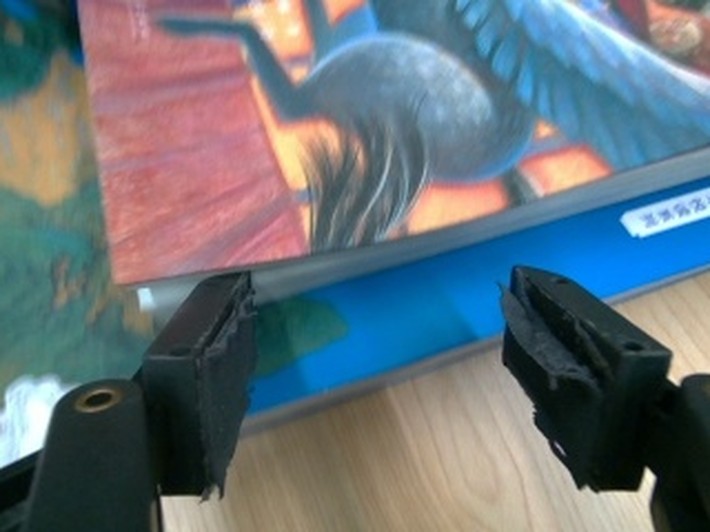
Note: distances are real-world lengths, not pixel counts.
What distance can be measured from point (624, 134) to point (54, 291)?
13.9cm

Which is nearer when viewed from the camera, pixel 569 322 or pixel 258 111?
pixel 569 322

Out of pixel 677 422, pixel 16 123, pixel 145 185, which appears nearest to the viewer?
pixel 677 422

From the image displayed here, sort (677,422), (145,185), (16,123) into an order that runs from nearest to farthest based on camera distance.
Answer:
(677,422), (145,185), (16,123)

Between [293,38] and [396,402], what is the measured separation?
103 millimetres

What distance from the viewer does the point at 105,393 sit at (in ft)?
0.21

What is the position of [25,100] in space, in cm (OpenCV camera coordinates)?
(-9.0, -4.5, 12.8)

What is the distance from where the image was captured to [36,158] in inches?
4.79

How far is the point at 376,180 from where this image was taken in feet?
0.35

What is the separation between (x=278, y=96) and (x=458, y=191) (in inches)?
1.89

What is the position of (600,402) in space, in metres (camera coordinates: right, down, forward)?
(0.035, 0.019, 0.070)

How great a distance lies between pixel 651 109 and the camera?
0.396 feet

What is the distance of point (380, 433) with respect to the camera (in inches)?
5.40

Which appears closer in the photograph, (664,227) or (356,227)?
(356,227)

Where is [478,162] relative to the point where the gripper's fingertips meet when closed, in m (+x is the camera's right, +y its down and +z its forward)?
(0.024, -0.031, 0.000)

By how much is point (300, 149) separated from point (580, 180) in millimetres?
64

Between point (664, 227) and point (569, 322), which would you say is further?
point (664, 227)

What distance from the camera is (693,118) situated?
120 millimetres

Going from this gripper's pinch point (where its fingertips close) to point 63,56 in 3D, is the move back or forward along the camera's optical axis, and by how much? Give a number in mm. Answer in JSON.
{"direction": "forward", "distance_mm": 23}

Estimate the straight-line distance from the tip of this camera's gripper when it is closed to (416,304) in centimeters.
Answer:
1.0

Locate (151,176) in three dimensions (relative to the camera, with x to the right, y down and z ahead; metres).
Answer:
(-0.043, -0.019, 0.100)

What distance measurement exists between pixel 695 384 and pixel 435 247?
0.06m

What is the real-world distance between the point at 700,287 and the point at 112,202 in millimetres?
180

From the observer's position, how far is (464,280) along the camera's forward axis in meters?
0.12

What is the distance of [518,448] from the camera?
14.0cm

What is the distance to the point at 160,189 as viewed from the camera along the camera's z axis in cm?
9.9

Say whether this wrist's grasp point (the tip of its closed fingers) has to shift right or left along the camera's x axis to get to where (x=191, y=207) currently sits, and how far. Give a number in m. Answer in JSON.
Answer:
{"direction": "left", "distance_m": 0.039}
